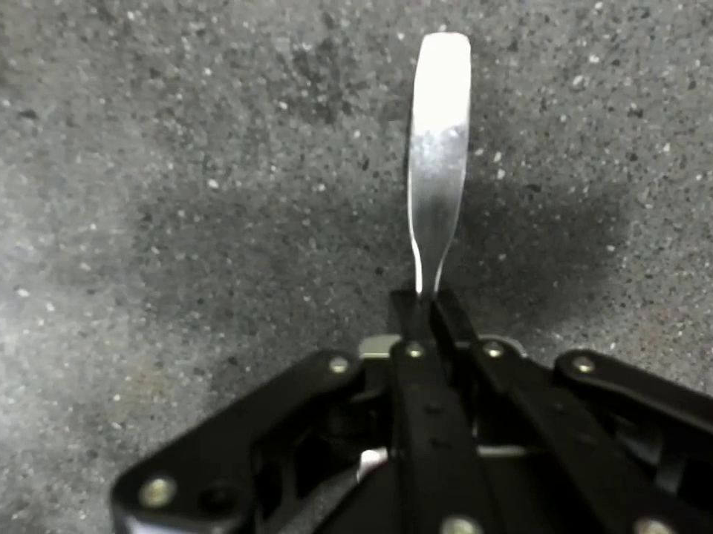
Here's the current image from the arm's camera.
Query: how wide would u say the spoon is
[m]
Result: 0.017
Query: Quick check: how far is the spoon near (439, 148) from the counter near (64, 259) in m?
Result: 0.122
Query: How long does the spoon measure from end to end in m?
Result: 0.075
